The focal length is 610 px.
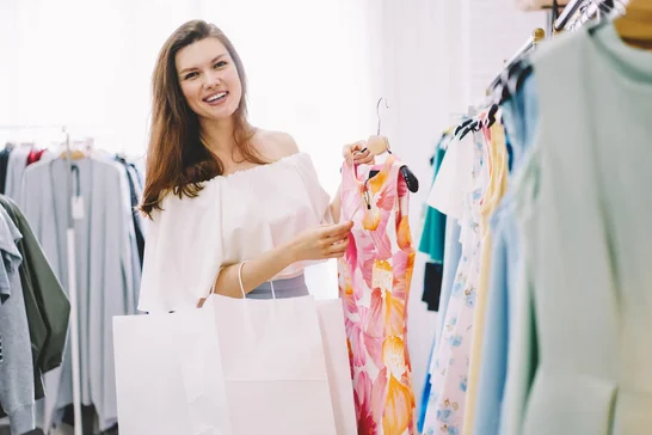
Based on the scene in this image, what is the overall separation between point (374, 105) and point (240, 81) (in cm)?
135

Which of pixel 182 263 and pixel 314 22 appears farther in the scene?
pixel 314 22

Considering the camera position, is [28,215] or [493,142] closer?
[493,142]

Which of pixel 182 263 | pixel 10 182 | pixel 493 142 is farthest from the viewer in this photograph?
pixel 10 182

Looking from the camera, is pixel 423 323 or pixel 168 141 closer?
pixel 168 141

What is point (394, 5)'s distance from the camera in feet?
9.78

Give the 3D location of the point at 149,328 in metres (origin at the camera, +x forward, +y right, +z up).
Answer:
(1.32, -0.38, -0.24)

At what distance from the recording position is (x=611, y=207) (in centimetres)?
59

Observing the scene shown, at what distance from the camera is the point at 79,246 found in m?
2.54

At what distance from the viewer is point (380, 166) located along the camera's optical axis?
1.30 metres

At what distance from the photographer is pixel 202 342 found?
122 centimetres

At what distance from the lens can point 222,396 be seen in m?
1.18

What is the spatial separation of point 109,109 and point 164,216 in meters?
1.74

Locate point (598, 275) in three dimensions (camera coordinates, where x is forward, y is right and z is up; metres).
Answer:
(0.57, 0.25, -0.05)

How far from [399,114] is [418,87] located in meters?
0.15

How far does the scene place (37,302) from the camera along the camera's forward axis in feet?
7.11

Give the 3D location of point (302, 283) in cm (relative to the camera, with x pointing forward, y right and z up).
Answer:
(167, -6, -18)

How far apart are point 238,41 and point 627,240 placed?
2.78 meters

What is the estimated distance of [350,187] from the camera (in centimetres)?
138

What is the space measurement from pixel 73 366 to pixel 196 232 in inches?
43.6

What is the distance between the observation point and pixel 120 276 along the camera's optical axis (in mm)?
2511

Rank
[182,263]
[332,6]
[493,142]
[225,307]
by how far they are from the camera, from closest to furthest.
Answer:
[493,142] < [225,307] < [182,263] < [332,6]

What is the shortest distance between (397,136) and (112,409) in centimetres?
176
